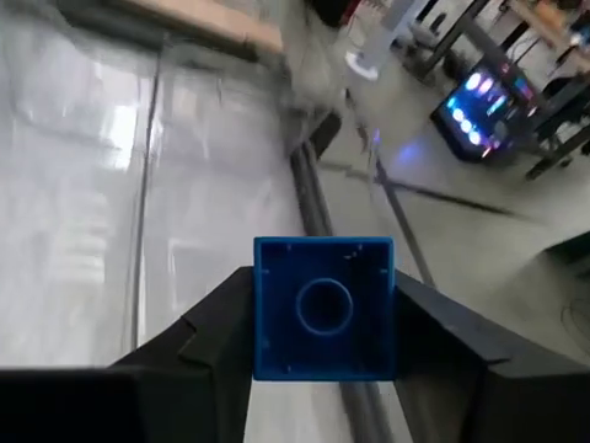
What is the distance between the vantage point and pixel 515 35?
357.5cm

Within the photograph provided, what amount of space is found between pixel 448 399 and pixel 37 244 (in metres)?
0.254

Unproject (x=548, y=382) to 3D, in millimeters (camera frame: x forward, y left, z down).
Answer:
(49, -30, 19)

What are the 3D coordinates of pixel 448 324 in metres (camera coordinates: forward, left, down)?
(0.073, -0.027, 0.018)

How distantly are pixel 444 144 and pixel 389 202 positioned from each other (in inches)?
46.11

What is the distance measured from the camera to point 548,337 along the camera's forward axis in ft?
6.906

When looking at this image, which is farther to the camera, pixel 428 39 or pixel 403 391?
pixel 428 39

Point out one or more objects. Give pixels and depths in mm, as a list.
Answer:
- small square block [323,307]: 92 mm

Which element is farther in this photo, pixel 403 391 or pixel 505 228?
pixel 505 228

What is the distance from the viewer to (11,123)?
285mm

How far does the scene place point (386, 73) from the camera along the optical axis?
11.123 ft

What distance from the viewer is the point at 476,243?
2.345 meters

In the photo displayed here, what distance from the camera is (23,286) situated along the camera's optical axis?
22.2 centimetres

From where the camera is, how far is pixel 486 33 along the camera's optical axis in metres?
3.176

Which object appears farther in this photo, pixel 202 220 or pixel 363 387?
pixel 202 220

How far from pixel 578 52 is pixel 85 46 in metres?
3.199

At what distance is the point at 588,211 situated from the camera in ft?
11.703

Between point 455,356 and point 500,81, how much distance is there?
3.315 m
